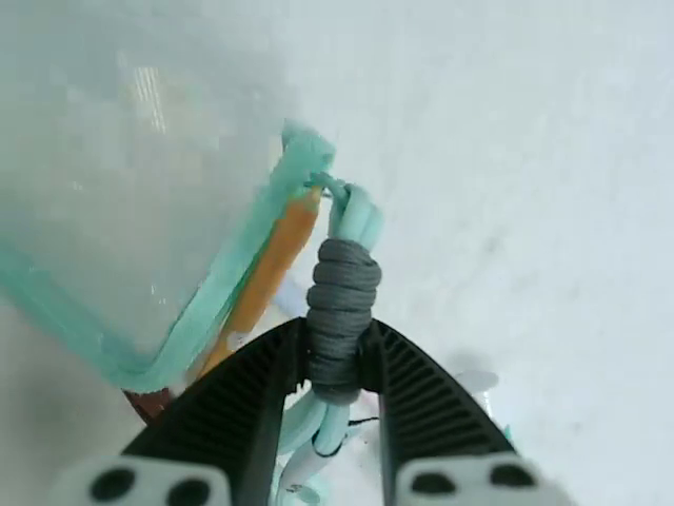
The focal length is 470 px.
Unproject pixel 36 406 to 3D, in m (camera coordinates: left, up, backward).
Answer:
(0.155, -0.076, -0.237)

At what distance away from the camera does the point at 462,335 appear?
232 mm

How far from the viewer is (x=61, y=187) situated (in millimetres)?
210

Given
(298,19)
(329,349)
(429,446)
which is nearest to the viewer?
(429,446)

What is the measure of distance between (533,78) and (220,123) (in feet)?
0.44

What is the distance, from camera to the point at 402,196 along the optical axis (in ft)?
0.70

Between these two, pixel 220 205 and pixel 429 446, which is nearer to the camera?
pixel 429 446

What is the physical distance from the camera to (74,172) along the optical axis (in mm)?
209

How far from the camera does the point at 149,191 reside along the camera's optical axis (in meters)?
0.21

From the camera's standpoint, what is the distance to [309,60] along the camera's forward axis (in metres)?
0.20

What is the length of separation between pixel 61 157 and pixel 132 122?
35 millimetres

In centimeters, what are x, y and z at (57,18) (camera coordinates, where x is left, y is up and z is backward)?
(11.7, 9.5, -19.1)

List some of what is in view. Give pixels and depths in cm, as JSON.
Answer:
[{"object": "grey wrapped knot", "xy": [342, 306], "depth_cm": 12.6}]

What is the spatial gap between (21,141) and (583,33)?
24.2cm

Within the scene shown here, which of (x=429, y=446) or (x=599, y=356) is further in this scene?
(x=599, y=356)

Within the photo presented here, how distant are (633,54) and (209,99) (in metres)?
0.18

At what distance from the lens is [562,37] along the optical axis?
7.76 inches

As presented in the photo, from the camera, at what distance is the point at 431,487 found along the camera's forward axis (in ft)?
0.24
